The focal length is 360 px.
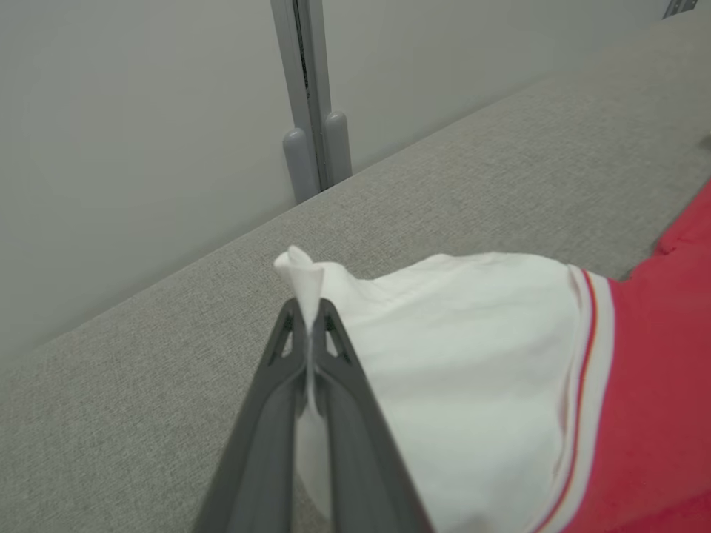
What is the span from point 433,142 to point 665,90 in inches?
9.04

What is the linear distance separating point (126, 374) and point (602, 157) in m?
0.35

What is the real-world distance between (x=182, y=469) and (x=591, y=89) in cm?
45.0

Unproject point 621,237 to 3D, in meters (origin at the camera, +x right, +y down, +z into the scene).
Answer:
(0.157, -0.017, 0.227)

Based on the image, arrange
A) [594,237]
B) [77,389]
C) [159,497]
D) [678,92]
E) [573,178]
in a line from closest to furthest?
[159,497] < [77,389] < [594,237] < [573,178] < [678,92]

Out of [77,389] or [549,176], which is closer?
[77,389]

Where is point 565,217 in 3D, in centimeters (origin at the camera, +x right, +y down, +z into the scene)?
(13.3, -3.1, 24.2)

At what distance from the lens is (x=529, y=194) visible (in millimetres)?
259

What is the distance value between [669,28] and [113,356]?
0.67m

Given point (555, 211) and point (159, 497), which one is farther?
point (555, 211)

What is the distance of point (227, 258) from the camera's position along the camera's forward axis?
245 millimetres

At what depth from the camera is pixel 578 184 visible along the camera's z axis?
0.861 ft

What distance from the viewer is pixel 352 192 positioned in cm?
28.1

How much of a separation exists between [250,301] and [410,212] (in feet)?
0.41

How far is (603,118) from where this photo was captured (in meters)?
0.33

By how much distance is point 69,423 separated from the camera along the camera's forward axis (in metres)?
0.17

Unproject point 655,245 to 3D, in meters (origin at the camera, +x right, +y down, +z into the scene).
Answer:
(0.174, -0.012, 0.222)

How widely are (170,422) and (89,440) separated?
1.75 inches

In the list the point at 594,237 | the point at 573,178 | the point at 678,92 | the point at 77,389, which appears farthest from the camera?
the point at 678,92

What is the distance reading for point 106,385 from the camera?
0.19 meters

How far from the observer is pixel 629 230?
0.758 ft

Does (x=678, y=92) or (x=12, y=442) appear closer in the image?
(x=12, y=442)

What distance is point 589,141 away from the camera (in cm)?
30.1
